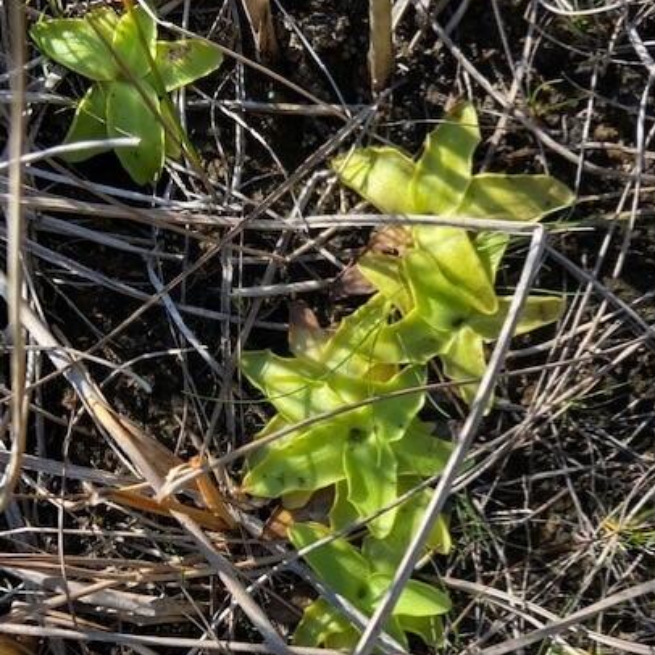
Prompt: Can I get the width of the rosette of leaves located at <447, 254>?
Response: 0.048 m.

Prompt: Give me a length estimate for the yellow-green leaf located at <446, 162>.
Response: 0.026 m.

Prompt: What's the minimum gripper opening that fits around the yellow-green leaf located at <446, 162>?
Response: 0.011 m.

